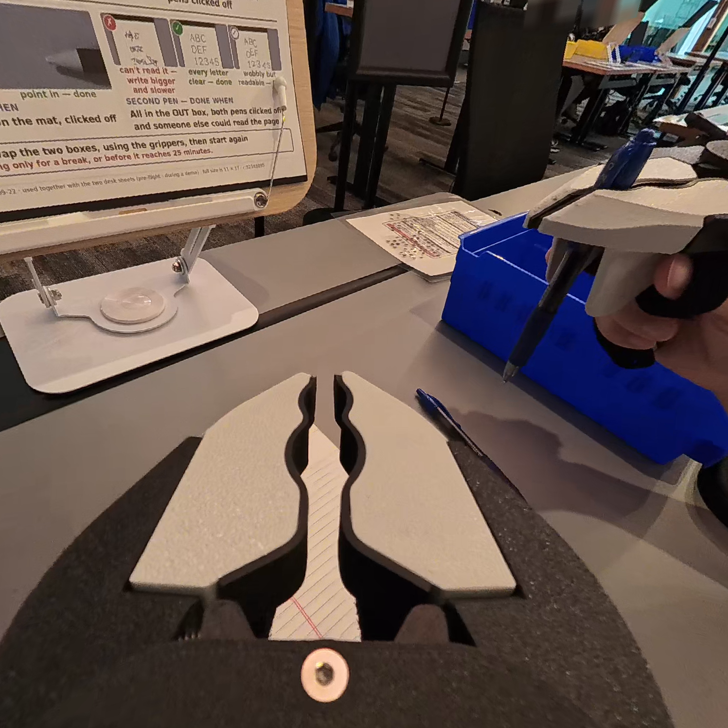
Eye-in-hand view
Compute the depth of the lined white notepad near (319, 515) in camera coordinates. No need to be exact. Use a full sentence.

From the viewpoint of this photo, the lined white notepad near (319, 515) is 28 centimeters away.

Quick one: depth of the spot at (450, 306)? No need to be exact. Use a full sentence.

Relative to the camera, the spot at (450, 306) sits at a depth of 48 centimeters.

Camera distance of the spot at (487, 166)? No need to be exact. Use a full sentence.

The estimated depth of the spot at (487, 166) from the camera is 120 centimeters.

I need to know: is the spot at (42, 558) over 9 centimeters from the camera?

yes

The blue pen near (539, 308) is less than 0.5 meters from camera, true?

yes

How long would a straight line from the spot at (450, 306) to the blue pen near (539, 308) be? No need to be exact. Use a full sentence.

Taking depth into account, the spot at (450, 306) and the blue pen near (539, 308) are 26 centimeters apart.

